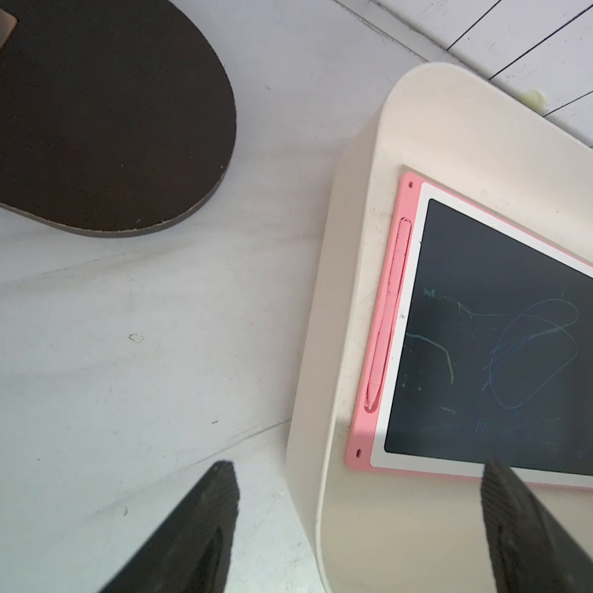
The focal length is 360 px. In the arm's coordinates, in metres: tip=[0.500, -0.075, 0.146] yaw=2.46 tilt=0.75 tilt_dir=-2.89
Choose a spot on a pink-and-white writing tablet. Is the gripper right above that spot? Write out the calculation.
Pink-and-white writing tablet: pixel (498, 349)
Spot straight below the gripper: (241, 390)
Error right in the image ≈ 0.183 m
Error up in the image ≈ 0.016 m
Image right, in the arm's axes = (cos(yaw), sin(yaw)) = (cos(2.46), sin(2.46)) = (-0.777, 0.630)
Image up, in the arm's axes = (-sin(yaw), cos(yaw)) = (-0.630, -0.777)
Move = error right × image right + error up × image up = 0.183 × (-0.777, 0.630) + 0.016 × (-0.630, -0.777) = (-0.152, 0.103) m
Target = tip + move = (0.500, -0.075) + (-0.152, 0.103) = (0.348, 0.028) m
Distance to move = √((-0.152)² + 0.103²) = 0.184 m
Lined up (within 0.02 m)? 0.184 ≥ 0.02, so no
